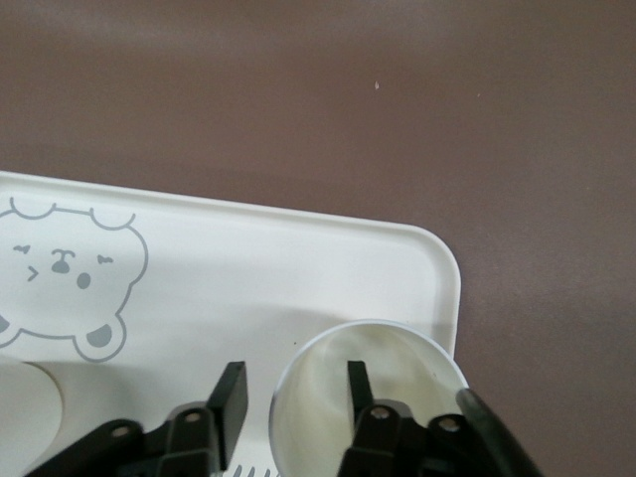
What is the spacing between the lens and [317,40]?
0.25 meters

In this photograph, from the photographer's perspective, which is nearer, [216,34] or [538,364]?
[538,364]

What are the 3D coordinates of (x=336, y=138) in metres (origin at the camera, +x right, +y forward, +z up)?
(0.010, 0.241, 0.064)

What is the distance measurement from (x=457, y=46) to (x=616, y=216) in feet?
0.48

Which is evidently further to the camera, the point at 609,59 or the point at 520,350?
the point at 609,59

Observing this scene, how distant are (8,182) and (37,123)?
41 mm

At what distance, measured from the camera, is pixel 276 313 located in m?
0.23

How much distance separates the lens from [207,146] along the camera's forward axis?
0.789 ft

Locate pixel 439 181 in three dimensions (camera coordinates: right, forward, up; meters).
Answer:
(0.074, 0.237, 0.036)

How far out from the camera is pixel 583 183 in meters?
0.24

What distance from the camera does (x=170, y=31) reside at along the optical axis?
24.9 cm

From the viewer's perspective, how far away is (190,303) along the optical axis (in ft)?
0.75

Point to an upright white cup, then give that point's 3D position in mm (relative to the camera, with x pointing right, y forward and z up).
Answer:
(398,363), at (42, 206, -66)

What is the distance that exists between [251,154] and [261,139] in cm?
1.1

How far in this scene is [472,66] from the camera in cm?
24.6

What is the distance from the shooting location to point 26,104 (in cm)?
24.5

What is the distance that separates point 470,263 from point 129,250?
20.7cm

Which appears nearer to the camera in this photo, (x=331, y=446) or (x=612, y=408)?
(x=331, y=446)
